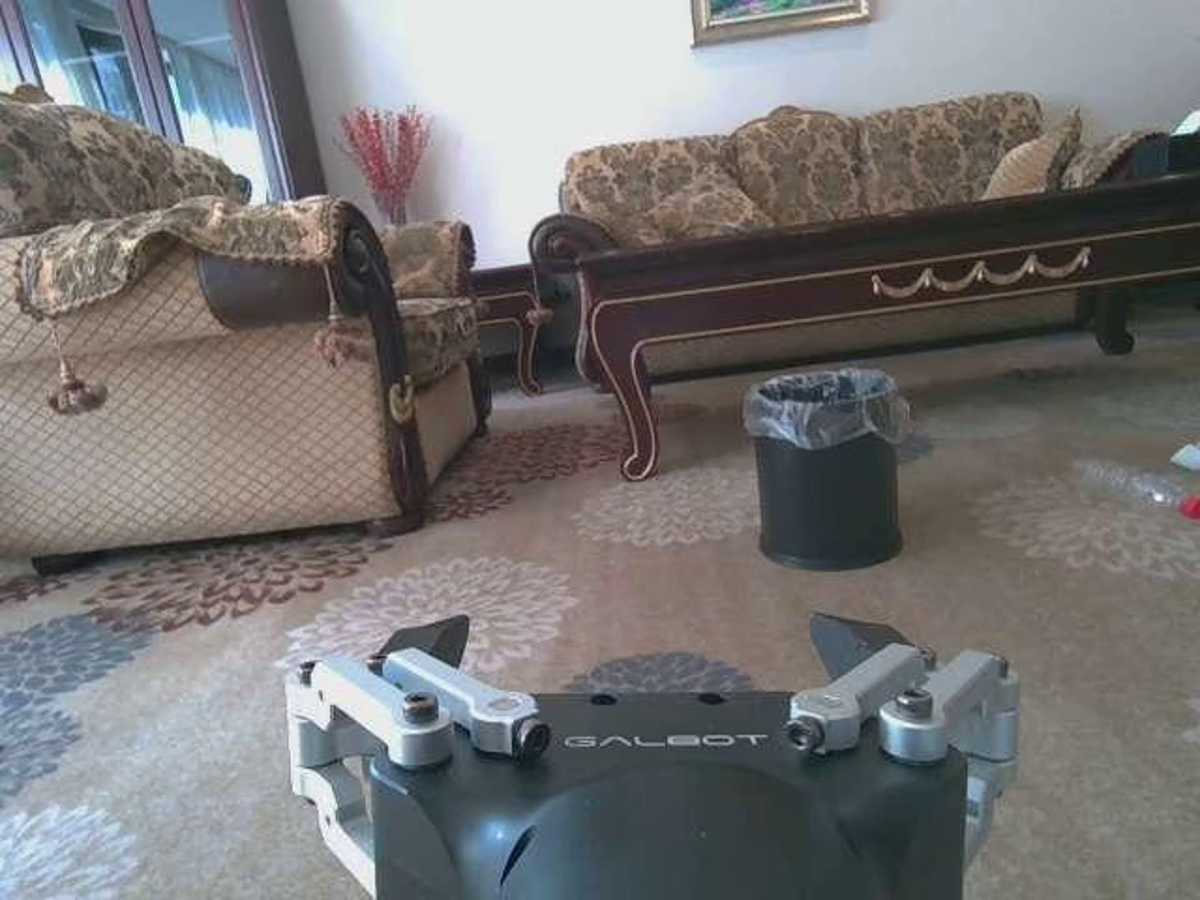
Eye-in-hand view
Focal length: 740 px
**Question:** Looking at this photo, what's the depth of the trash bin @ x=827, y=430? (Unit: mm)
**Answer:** It's about 1047 millimeters away.

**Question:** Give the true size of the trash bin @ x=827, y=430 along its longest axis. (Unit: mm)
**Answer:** Maybe 312 millimeters.

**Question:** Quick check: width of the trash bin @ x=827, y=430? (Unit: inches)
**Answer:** Around 8 inches across.

